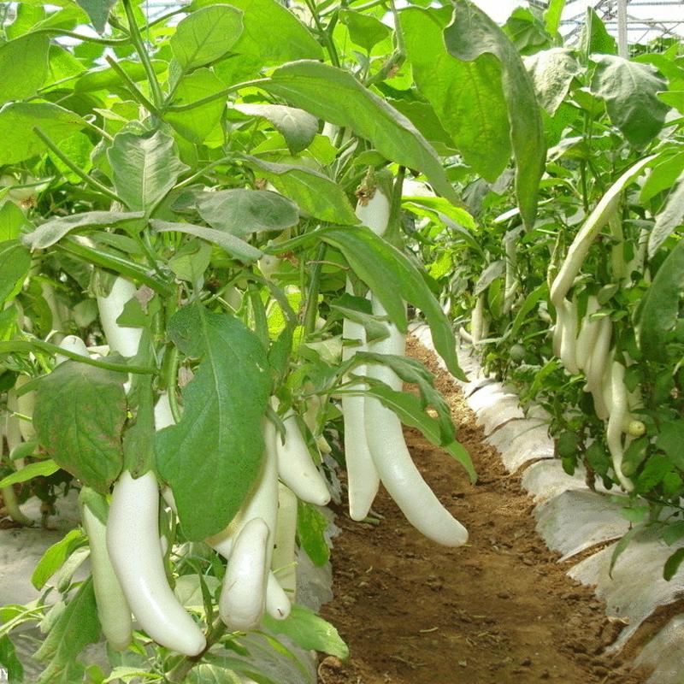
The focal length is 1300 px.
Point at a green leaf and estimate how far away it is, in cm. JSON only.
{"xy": [215, 421], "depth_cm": 121.3}
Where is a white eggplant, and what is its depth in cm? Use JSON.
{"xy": [146, 565], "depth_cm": 122.0}
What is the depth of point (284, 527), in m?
1.66
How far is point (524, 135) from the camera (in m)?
1.22
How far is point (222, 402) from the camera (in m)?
1.22
